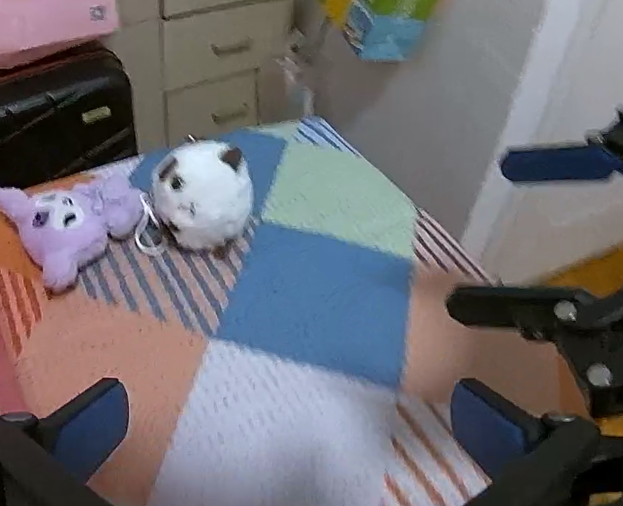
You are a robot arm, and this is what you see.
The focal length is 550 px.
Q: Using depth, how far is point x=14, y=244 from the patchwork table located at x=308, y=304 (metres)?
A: 0.223 metres
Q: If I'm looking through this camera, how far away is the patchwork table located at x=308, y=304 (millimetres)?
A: 368 millimetres
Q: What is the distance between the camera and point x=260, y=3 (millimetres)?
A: 1153 millimetres
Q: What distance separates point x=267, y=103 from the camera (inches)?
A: 51.7 inches
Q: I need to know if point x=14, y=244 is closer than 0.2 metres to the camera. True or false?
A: false
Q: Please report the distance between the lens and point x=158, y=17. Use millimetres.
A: 1022 millimetres
